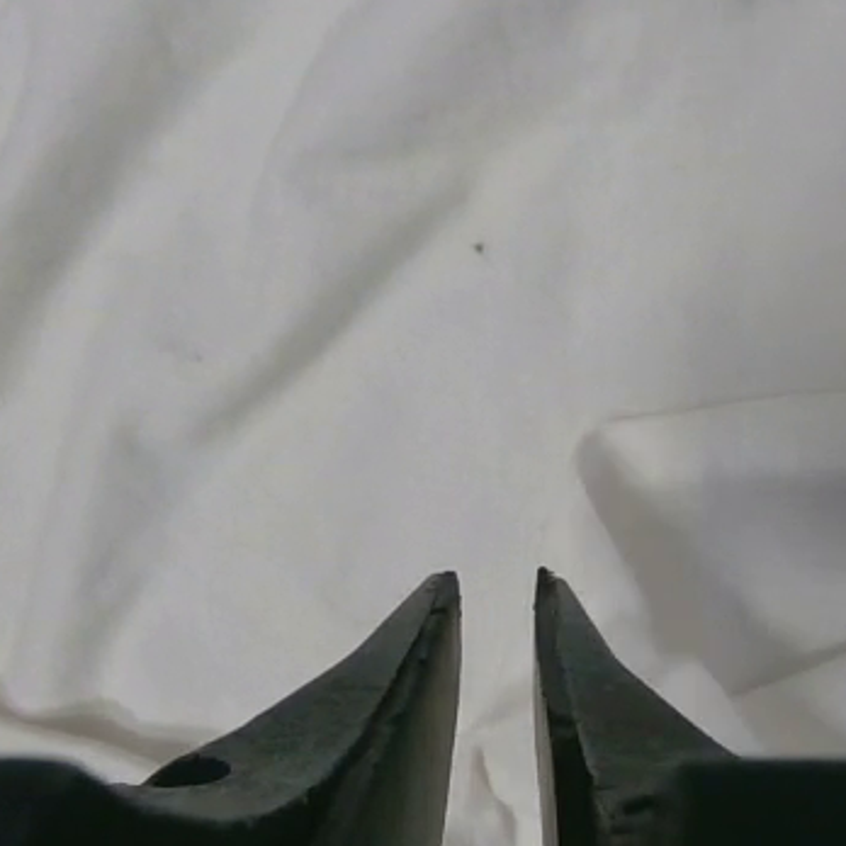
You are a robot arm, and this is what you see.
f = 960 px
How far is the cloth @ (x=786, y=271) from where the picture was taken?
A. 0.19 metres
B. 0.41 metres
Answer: A.
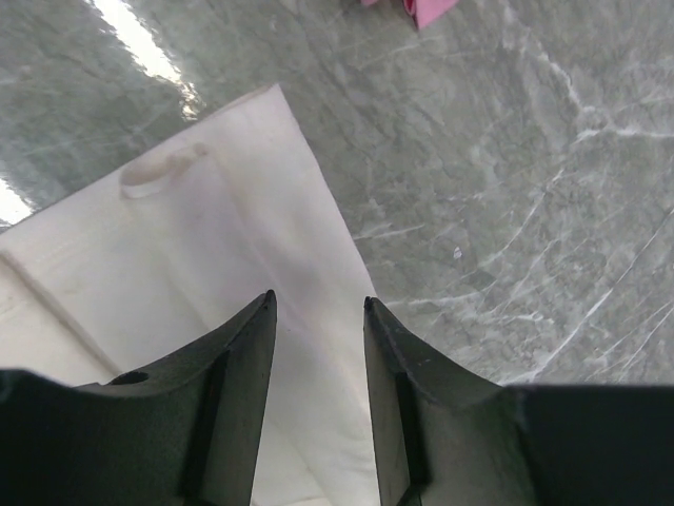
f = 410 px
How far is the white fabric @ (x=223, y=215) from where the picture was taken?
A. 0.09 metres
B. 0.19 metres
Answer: B.
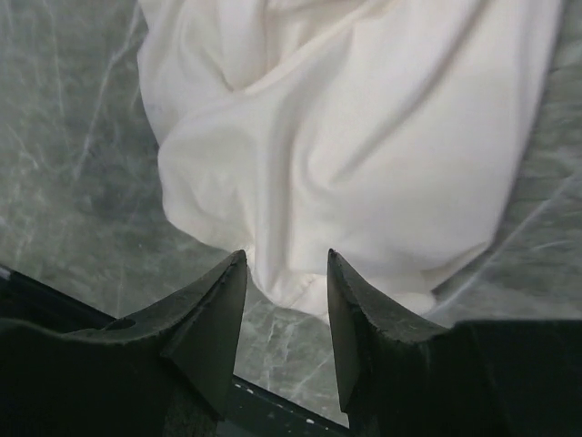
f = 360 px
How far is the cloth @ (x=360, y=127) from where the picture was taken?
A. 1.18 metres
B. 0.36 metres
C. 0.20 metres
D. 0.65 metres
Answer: C.
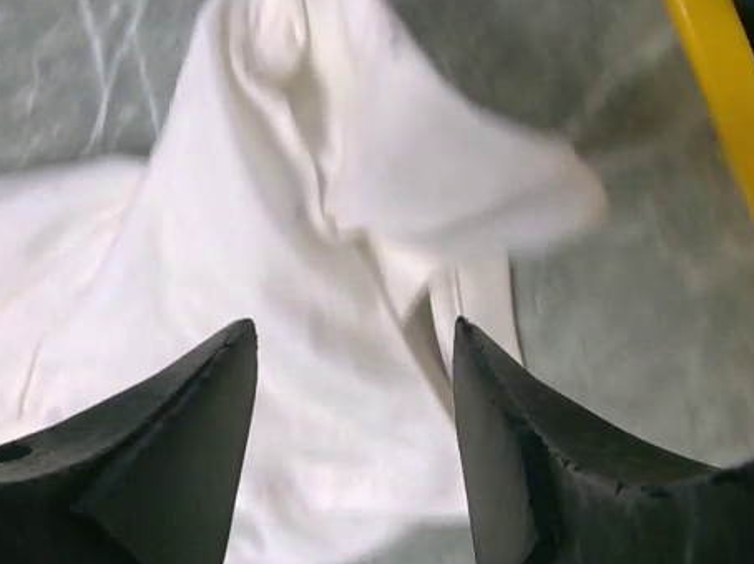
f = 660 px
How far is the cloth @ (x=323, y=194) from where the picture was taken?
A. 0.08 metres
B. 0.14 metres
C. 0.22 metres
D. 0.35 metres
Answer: C.
